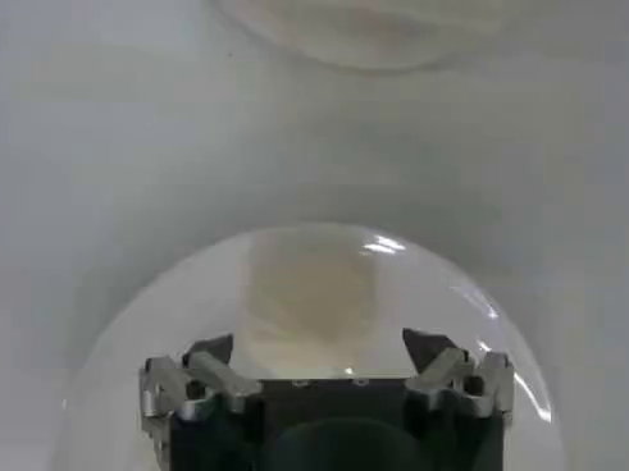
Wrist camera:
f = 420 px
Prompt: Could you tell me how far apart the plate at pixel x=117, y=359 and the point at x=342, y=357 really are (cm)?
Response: Around 13.8 centimeters.

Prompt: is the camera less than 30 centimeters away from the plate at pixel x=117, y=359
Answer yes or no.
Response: Yes.

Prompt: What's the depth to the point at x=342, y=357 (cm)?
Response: That's 26.8 centimeters.

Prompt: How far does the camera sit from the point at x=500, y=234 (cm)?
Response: Somewhere near 29.1 centimeters.

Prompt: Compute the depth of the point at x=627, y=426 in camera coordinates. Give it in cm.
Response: Close to 28.9 centimeters.

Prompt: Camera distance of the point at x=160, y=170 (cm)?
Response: It's roughly 27.3 centimeters from the lens.

